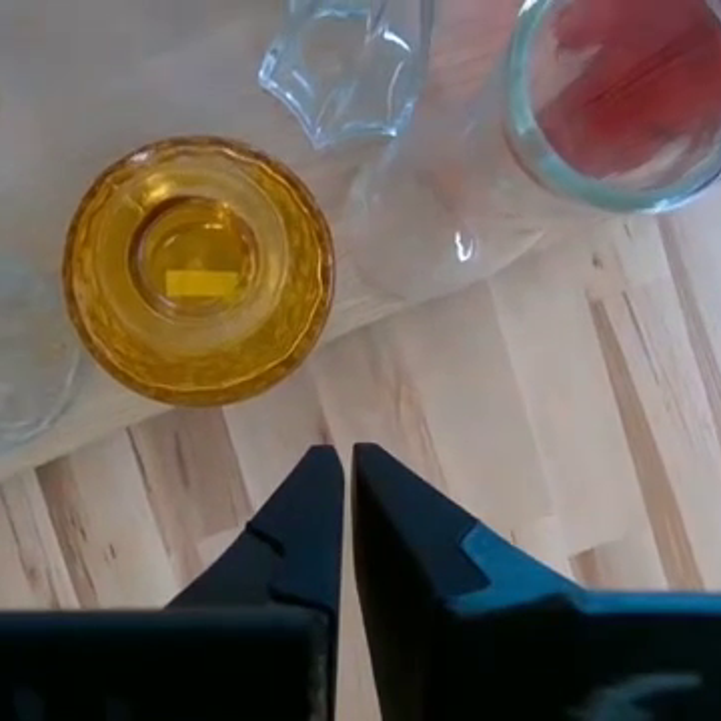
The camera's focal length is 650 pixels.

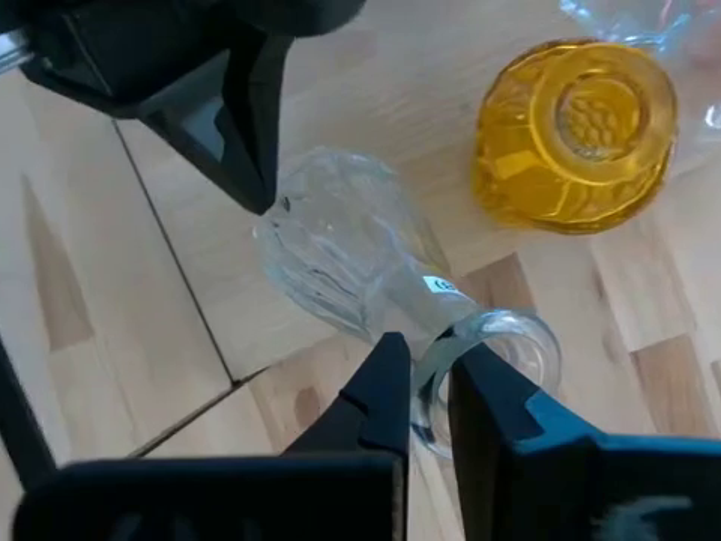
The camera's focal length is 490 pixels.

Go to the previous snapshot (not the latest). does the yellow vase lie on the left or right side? Left
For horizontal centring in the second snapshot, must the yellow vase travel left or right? Left
